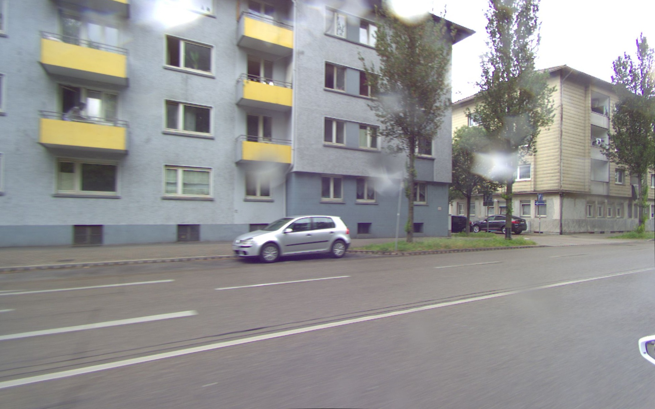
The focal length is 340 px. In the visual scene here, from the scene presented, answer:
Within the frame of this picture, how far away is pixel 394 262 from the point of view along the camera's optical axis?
10.4 metres

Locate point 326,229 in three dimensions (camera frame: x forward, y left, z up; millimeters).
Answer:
(11655, 121, -765)

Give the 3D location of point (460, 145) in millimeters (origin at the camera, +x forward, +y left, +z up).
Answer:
(22482, -8718, 3945)

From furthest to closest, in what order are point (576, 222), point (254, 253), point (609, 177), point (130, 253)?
1. point (609, 177)
2. point (576, 222)
3. point (130, 253)
4. point (254, 253)

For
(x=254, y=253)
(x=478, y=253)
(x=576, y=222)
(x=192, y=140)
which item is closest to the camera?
(x=254, y=253)

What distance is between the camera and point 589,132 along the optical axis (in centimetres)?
3211

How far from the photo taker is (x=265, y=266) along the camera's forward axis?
9.94m

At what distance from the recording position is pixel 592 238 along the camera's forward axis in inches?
890

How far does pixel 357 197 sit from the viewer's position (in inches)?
717

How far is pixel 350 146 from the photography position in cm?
1744

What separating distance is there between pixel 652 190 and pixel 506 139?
31088 mm

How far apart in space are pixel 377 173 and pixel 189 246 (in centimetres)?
1016

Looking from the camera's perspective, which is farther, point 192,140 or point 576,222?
point 576,222

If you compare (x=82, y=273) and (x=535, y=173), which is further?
(x=535, y=173)

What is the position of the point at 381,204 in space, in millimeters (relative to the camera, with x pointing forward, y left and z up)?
(18783, -2864, 122)

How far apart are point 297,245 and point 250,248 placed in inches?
60.4

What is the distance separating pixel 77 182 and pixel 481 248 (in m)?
16.9

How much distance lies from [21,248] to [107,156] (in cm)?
415

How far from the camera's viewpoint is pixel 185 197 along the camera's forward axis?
14.8 m

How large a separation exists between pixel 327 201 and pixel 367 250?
4.49 m

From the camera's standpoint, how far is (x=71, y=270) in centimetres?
875

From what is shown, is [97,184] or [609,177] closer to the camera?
[97,184]

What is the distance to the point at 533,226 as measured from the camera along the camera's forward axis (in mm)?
29172
